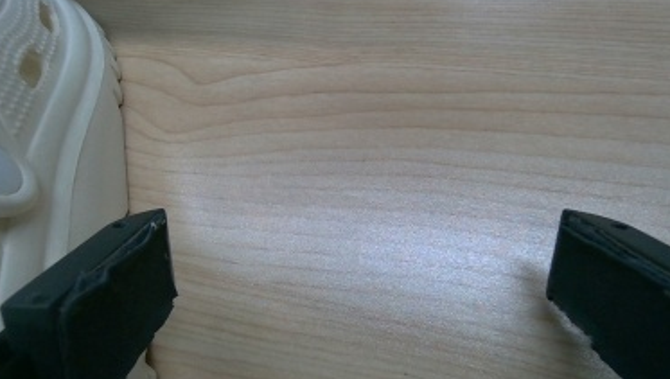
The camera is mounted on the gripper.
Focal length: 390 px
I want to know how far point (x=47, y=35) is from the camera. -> 142 mm
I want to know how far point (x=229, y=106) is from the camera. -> 154 mm
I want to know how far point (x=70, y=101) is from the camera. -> 134 mm
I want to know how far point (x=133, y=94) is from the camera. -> 168 mm
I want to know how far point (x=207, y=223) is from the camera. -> 133 mm
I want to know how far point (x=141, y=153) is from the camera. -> 152 mm
